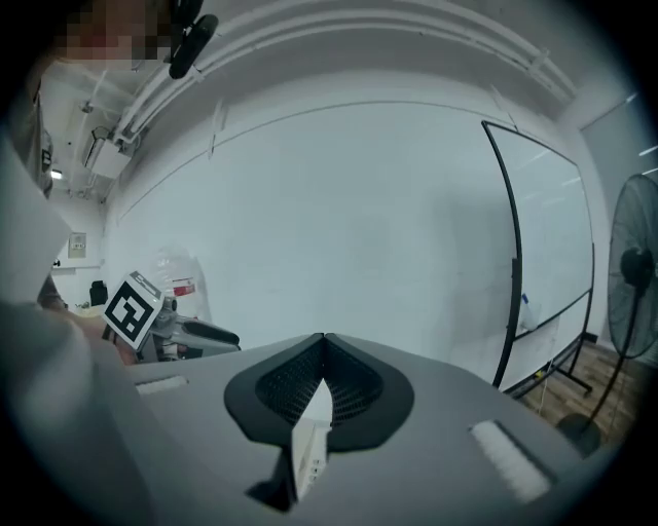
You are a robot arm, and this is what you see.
Looking at this photo, what's the depth of the point at (x=434, y=287)? [cm]
around 65.7 cm
the depth at the point at (x=424, y=339)? [cm]
around 65.9 cm
Work out how far the point at (x=368, y=290) is from the camera's viewpoint. [cm]
around 71.5 cm
distance the point at (x=323, y=161) and the point at (x=368, y=290)
[cm]
around 70.6 cm
At what distance from the camera does the point at (x=353, y=297) appear? [cm]
around 72.7 cm
